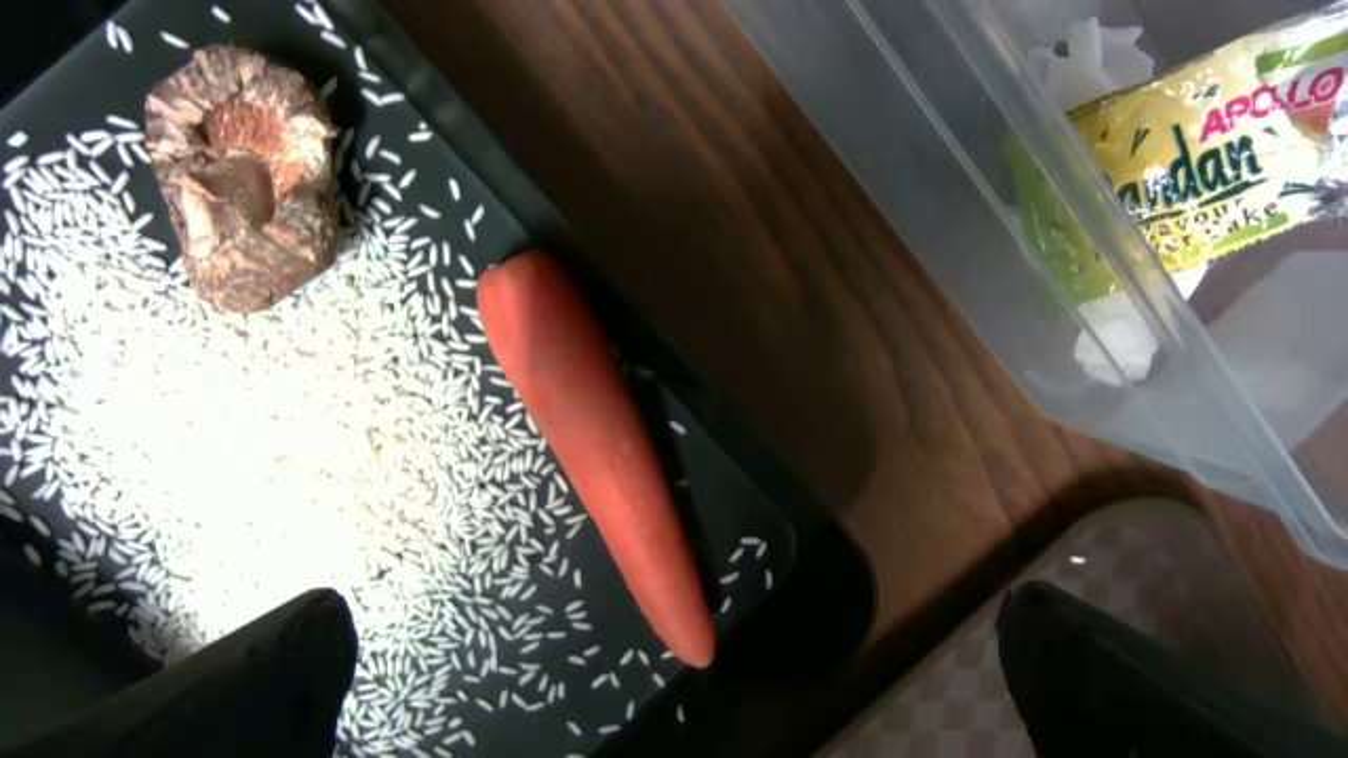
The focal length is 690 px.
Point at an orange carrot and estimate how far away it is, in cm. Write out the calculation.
Pixel: (550, 346)
Edges: (572, 481), (648, 441)
Apparent size = √((648 − 572)² + (481 − 441)²) = 86 px
Actual size ≈ 2.5 cm
Depth = focal length × actual size / apparent size = 690 × 2.5 / 86 = 20.1 cm
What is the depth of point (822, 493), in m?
0.235
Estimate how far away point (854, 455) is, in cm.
23.6
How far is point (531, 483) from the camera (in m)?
0.212
